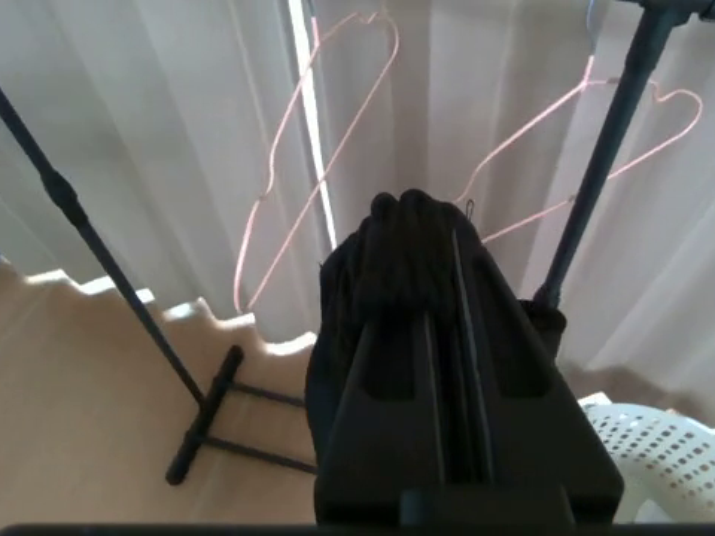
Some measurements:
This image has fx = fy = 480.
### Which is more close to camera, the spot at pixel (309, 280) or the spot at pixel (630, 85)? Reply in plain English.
Should be the spot at pixel (630, 85).

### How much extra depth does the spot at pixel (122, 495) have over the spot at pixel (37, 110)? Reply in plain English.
0.25 m, approximately.

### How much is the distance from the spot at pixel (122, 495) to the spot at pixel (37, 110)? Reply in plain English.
approx 0.93 m

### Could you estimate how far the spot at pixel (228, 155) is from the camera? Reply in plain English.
About 0.94 m from the camera.

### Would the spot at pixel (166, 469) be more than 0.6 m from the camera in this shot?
Yes.

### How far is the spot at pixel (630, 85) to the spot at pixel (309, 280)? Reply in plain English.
0.99 m or so.

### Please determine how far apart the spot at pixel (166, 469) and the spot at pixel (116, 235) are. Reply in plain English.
Around 0.63 m, point to point.

